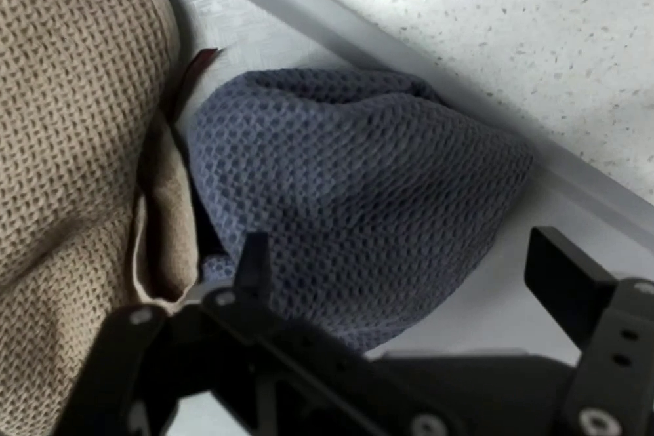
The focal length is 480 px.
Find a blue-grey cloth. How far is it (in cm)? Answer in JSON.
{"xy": [344, 160], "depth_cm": 18.0}
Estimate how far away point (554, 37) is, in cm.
22.7
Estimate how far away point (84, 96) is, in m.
0.20
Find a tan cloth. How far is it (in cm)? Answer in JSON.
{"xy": [16, 128], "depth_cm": 19.6}
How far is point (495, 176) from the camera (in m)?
0.20
